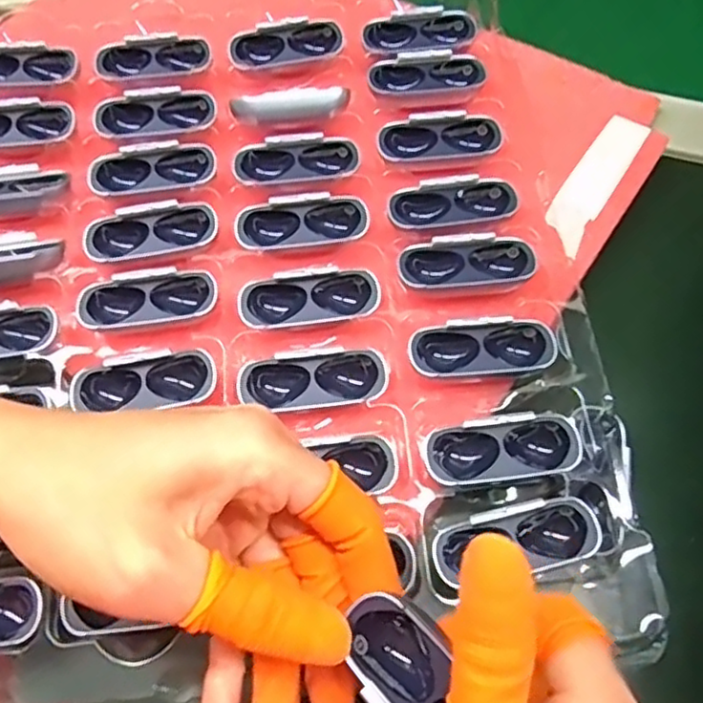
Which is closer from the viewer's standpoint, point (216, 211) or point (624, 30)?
point (216, 211)

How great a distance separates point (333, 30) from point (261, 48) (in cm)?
4.0

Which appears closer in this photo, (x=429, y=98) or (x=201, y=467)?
(x=201, y=467)

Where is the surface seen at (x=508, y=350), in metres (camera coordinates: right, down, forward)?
(0.067, -0.001, 0.283)

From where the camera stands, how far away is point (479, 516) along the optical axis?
24.6 centimetres

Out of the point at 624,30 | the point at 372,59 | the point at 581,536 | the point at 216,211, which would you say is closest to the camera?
the point at 581,536

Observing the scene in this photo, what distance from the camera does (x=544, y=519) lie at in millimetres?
254

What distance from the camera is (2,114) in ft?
1.097

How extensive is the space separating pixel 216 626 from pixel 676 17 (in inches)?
19.82

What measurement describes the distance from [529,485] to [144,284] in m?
0.182

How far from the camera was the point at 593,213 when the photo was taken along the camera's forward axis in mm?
322

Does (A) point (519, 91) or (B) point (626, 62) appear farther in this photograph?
(B) point (626, 62)

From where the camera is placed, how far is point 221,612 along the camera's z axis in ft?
0.540

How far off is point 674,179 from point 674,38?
0.191 meters

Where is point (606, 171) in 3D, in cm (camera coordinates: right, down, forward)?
(12.6, -8.9, 33.2)

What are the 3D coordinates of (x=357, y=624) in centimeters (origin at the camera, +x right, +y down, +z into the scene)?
(0.2, 7.5, 18.4)

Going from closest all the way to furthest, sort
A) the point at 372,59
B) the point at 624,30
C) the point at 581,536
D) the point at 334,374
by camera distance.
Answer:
the point at 581,536 → the point at 334,374 → the point at 372,59 → the point at 624,30

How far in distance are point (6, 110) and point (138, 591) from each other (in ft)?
0.909

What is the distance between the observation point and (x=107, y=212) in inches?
12.18

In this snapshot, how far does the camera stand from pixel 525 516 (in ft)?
0.815

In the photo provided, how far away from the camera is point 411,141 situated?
12.95 inches

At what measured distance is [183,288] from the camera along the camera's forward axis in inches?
11.70
